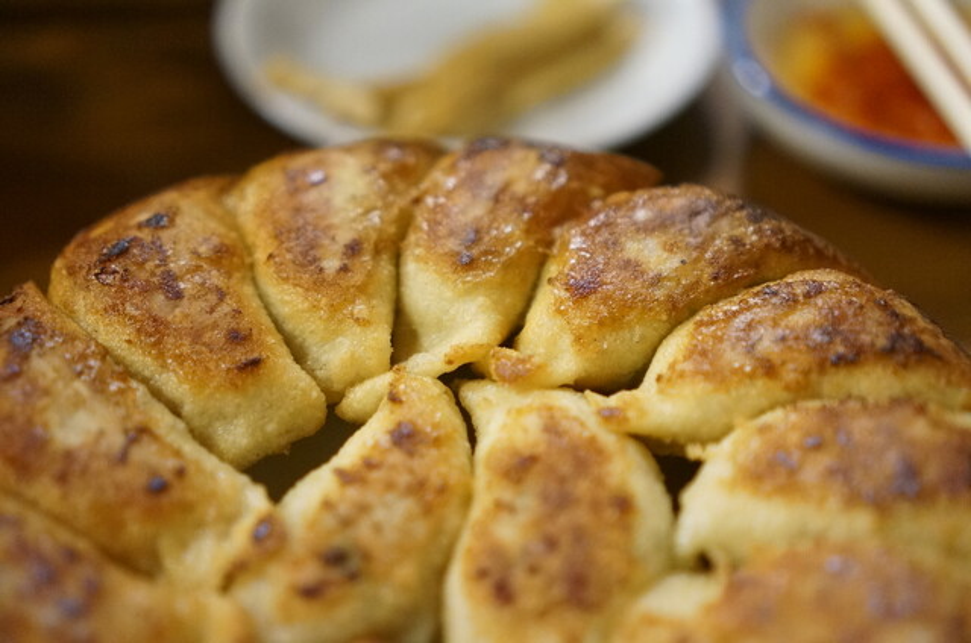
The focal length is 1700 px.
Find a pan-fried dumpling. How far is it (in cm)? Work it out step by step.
Location: (645, 282)
Opposite edges: (490, 364), (776, 216)
Size in the image = sqrt((776 - 490)**2 + (364 - 216)**2) = 322 px
Actual size ~ 6.5 cm
Depth = focal length * actual size / size in the image = 1700 * 6.5 / 322 = 34.3 cm
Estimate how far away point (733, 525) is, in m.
0.31
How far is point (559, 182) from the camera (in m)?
0.36
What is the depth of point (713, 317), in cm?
33.5
